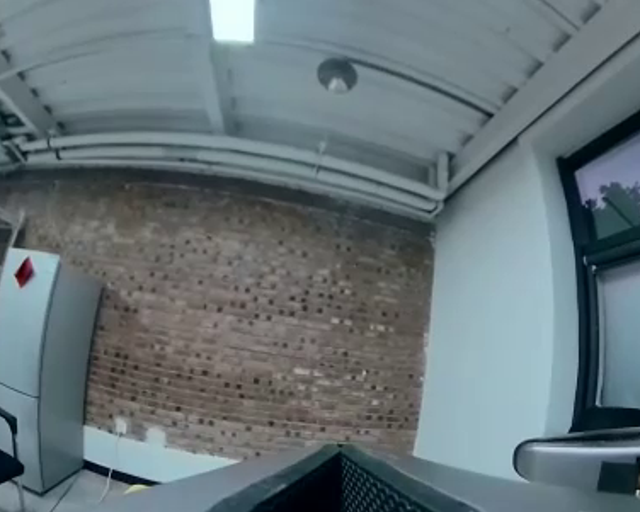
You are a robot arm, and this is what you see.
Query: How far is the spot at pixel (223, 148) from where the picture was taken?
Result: 177.7 centimeters
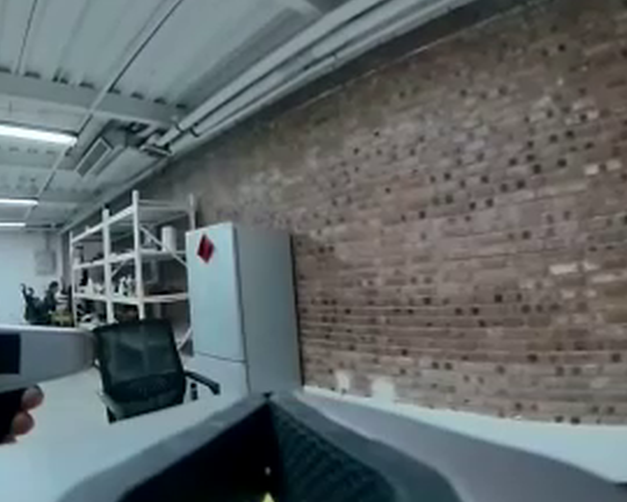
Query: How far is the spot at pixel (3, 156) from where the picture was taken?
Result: 309.0 centimeters
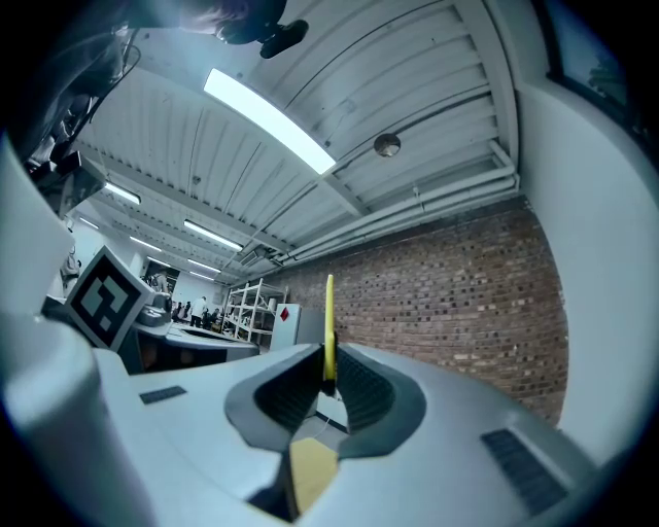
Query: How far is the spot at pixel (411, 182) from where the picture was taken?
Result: 153.0 centimeters
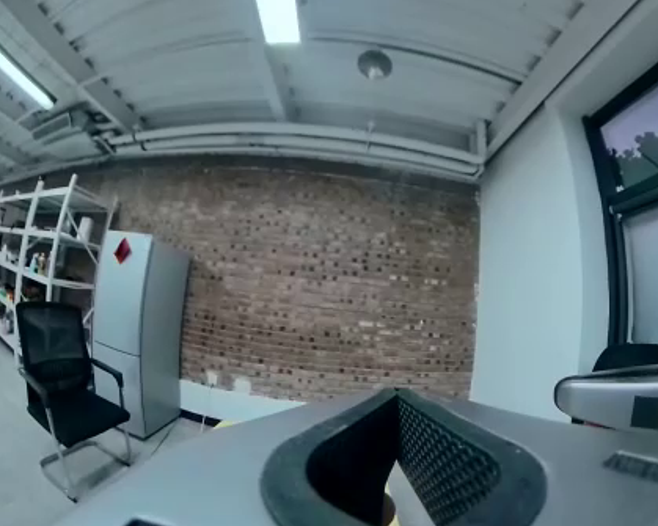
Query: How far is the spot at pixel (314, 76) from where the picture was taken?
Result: 159.7 centimeters
